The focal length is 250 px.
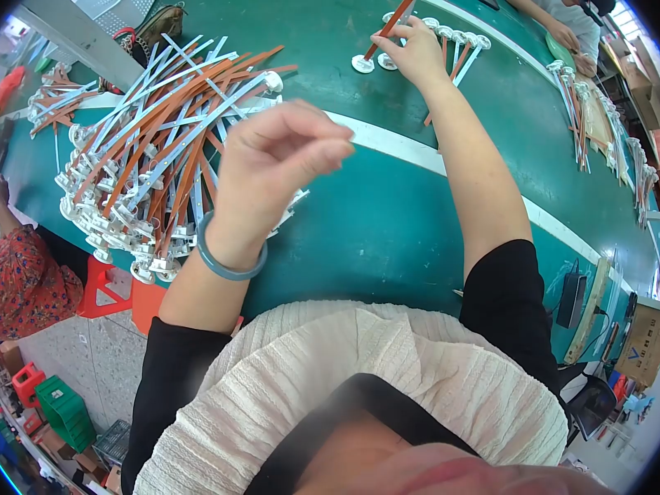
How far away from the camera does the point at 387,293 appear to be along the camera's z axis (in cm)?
38.2

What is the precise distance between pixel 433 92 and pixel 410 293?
0.29 meters

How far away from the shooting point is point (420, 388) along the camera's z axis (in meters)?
0.17

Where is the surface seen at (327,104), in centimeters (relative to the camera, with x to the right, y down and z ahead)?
(-0.2, -22.5, 35.4)

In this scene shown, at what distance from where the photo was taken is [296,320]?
25.1 centimetres

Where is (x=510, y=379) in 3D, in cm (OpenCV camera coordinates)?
(13.7, 9.9, 13.6)

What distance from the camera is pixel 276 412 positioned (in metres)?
0.15

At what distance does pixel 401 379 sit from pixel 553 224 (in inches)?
20.02

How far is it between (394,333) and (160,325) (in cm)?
26.4

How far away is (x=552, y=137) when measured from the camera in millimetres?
397

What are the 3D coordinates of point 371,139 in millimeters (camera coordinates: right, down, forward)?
(64, -164, 357)

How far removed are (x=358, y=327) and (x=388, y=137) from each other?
27.9 cm

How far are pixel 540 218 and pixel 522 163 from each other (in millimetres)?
118

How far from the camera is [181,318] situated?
0.25 meters

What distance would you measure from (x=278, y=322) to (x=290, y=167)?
0.536ft

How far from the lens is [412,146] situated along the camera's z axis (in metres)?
0.36

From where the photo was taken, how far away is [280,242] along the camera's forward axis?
1.192 feet

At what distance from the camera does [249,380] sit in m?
0.17
